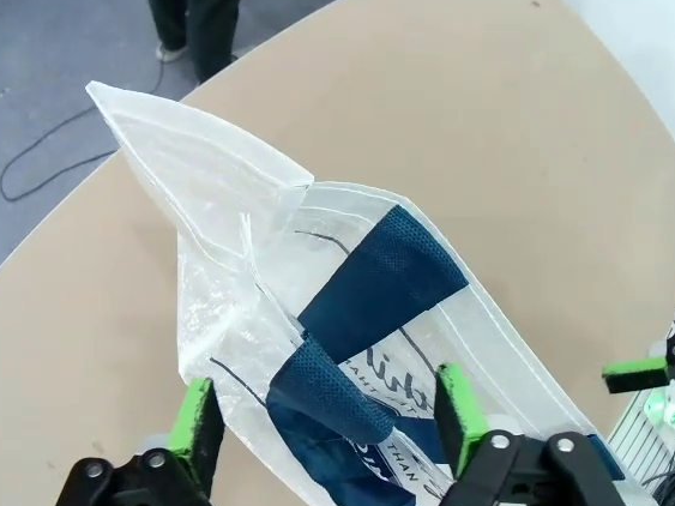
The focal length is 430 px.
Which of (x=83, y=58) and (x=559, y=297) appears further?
(x=83, y=58)

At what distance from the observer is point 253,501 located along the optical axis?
334 millimetres

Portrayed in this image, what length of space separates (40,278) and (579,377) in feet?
1.814

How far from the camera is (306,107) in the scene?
401 mm

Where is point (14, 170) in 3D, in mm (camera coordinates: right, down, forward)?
(-1079, -284, 1155)

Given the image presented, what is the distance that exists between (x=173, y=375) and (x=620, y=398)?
0.484 m

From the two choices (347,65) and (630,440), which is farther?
(630,440)

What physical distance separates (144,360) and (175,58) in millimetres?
1301

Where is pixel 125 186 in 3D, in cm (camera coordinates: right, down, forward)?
(-19.2, -6.1, 35.8)

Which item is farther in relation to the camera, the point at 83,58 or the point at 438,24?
the point at 83,58

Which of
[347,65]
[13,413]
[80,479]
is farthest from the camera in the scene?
[347,65]

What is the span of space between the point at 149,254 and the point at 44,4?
5.605 feet

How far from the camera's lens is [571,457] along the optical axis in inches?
3.40

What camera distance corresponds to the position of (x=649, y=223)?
474 millimetres

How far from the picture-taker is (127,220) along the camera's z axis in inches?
13.96

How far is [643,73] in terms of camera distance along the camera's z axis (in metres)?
0.968

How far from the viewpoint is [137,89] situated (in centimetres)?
127.9

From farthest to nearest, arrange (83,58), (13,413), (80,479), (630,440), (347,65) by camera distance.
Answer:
1. (83,58)
2. (630,440)
3. (347,65)
4. (13,413)
5. (80,479)

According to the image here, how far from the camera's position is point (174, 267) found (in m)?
0.356

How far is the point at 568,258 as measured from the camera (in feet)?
1.422

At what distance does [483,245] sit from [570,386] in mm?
185

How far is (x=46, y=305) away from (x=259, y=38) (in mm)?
1369

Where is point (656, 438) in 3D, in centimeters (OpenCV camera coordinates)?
(58.6, 33.6, 59.2)
